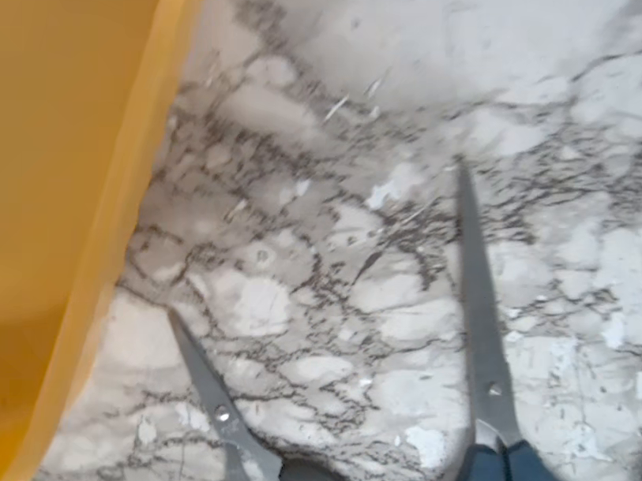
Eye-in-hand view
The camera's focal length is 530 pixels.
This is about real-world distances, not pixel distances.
* **measured distance the spot at pixel 253,424 to the spot at pixel 235,398:** 0.01 m
* **measured distance the spot at pixel 456,329 to the spot at pixel 462,154:** 0.06 m
* **measured distance the spot at pixel 133,262 to the spot at pixel 372,289:** 0.09 m
* **the spot at pixel 488,400 z-depth:** 0.19 m
* **the spot at pixel 462,154 depth (from camera):** 0.20 m
* **estimated depth of the spot at pixel 253,424:** 0.19 m
